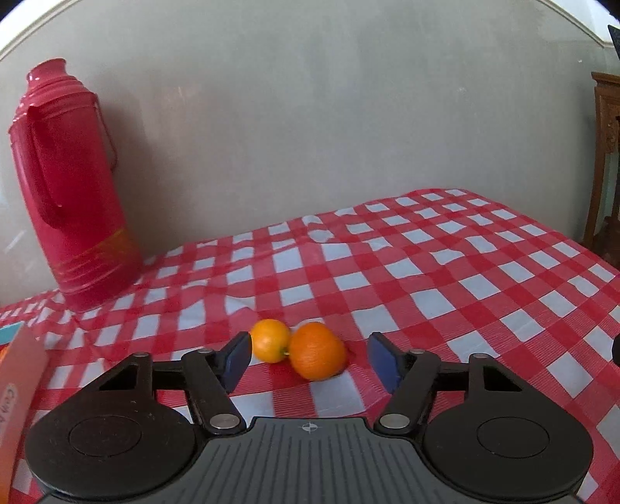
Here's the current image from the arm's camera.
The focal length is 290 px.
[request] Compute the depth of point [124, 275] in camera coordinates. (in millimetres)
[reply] 338 millimetres
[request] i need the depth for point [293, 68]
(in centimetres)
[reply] 36.3 centimetres
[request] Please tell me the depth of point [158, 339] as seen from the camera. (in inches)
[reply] 9.6 inches
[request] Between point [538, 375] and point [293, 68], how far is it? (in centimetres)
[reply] 47.3 centimetres
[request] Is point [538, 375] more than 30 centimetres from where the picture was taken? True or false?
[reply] false
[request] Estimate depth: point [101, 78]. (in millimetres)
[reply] 294 millimetres
